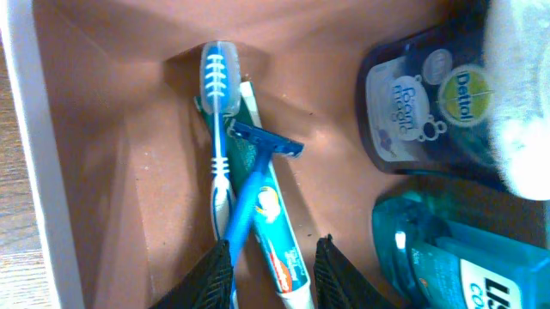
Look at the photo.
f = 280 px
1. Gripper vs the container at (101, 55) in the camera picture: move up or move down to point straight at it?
up
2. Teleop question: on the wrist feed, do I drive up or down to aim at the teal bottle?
down
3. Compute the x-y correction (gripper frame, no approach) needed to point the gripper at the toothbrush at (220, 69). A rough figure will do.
1 inch to the left / 2 inches up
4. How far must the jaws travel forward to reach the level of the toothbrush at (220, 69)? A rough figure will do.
around 3 inches
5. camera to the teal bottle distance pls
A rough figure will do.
around 5 inches
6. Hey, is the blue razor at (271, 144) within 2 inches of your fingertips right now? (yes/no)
no
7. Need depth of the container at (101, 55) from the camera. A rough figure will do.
around 5 inches
